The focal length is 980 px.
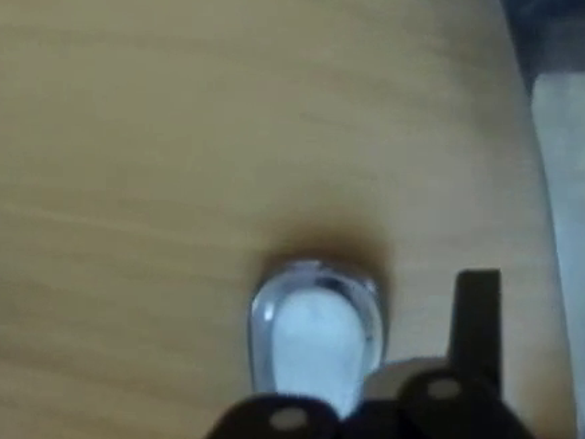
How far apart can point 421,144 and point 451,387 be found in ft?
0.208

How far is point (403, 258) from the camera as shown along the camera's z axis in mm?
186

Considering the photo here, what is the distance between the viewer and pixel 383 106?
17.2 cm

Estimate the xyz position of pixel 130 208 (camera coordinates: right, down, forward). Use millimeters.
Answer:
(-29, -2, 190)

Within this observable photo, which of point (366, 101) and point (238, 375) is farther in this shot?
point (238, 375)

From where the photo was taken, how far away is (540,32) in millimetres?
155

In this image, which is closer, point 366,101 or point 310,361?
point 366,101

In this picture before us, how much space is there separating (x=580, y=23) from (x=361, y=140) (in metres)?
0.044

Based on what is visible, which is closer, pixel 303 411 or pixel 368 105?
pixel 303 411

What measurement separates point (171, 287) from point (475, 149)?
6.5 cm

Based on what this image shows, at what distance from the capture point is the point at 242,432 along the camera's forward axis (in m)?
0.116

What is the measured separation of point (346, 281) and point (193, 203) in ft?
0.102

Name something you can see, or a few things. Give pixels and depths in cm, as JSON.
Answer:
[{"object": "long spoon handle", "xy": [568, 147], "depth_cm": 16.8}]

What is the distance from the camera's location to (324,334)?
192 mm

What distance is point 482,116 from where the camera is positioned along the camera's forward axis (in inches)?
6.68

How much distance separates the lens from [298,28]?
0.550ft

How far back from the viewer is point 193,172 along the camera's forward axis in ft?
0.605

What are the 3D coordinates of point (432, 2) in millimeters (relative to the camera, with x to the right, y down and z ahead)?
(23, -36, 162)
